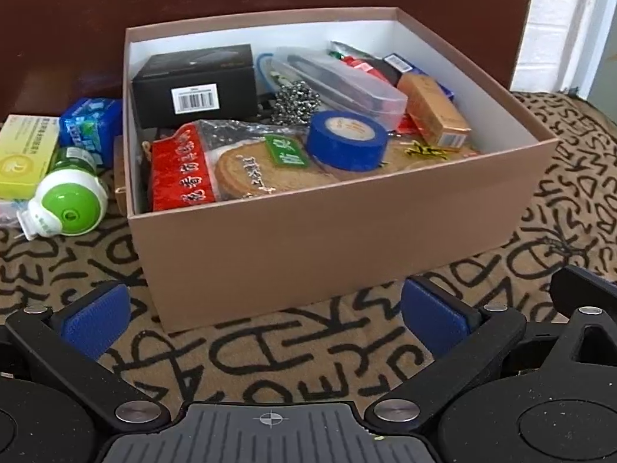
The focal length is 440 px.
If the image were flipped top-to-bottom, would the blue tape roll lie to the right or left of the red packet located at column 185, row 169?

Right

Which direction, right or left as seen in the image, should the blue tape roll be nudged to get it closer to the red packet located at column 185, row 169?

Left

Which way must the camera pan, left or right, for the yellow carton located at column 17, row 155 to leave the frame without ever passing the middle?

Right

